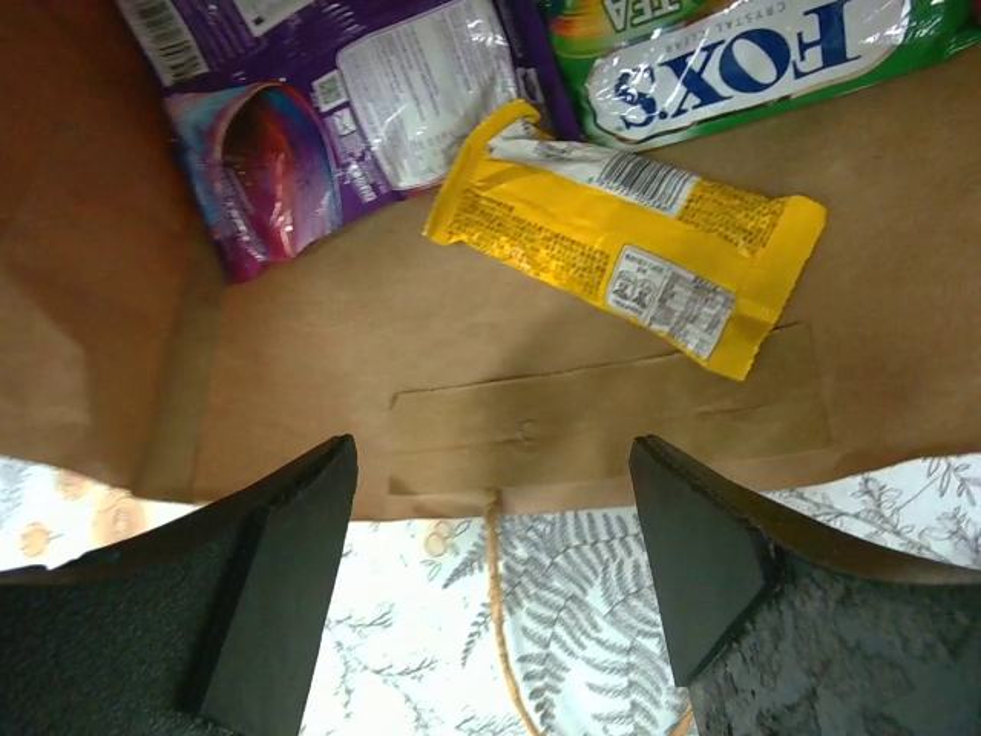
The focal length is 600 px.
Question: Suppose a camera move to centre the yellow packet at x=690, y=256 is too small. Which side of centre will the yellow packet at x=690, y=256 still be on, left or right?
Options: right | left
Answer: right

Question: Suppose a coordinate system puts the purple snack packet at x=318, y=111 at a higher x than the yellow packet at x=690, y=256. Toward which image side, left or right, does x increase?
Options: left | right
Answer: left

